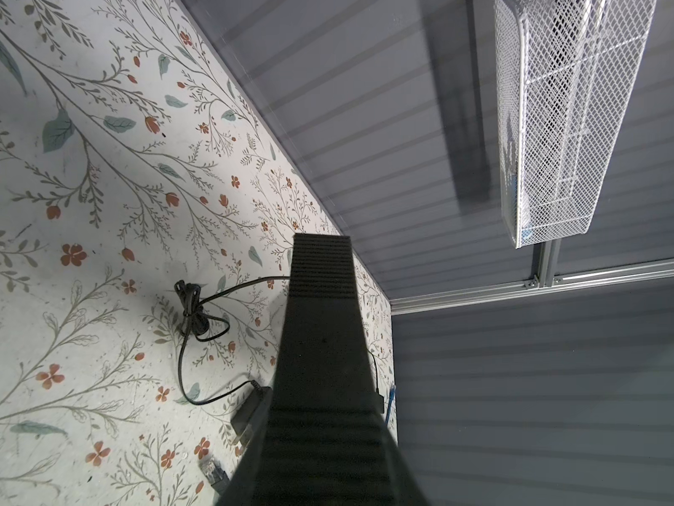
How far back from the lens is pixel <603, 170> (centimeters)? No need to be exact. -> Approx. 42 centimeters.
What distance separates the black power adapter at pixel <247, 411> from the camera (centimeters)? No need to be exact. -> Approx. 31 centimeters.
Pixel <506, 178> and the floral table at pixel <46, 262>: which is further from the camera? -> Pixel <506, 178>.
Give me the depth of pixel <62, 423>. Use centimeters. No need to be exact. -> Approx. 18 centimeters.
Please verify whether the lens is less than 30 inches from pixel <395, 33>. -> Yes.
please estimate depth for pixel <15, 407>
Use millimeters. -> Approx. 161 millimeters.
